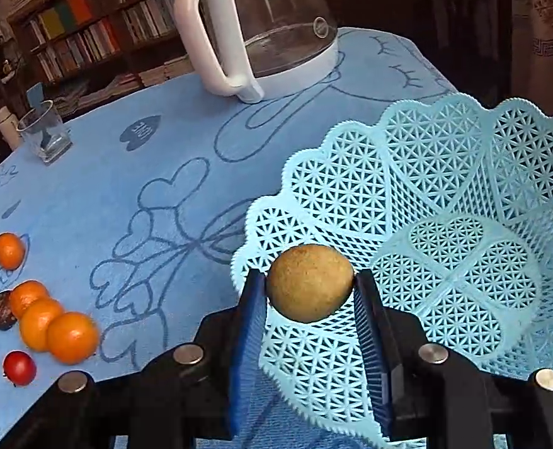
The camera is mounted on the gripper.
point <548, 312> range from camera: 0.163 meters
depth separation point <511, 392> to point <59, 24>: 1.818 meters
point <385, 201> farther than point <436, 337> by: 0.065 meters
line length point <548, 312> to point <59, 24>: 2.606 meters
